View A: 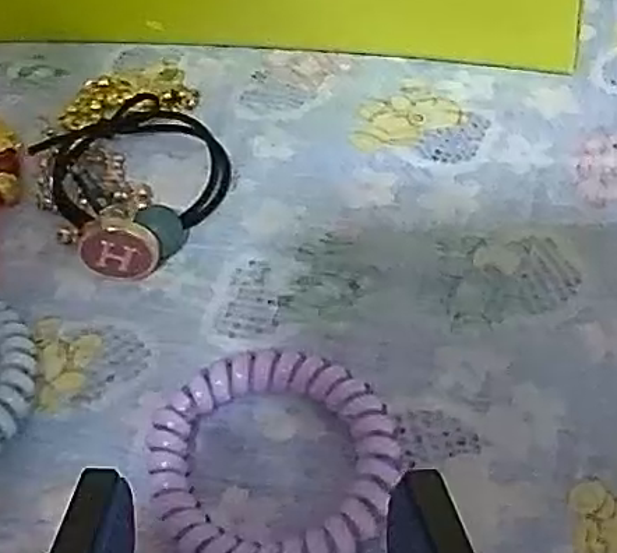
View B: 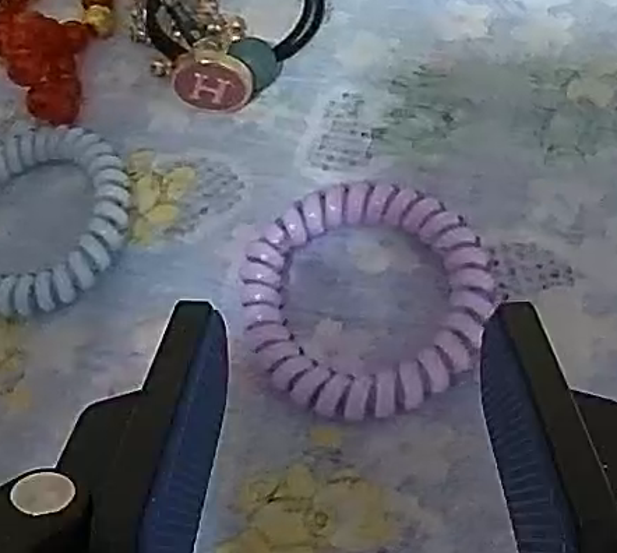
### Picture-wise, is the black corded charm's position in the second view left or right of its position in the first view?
Right

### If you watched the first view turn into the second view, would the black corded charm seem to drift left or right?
Right

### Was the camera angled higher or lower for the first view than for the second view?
Higher

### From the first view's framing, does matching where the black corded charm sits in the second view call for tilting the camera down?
Yes

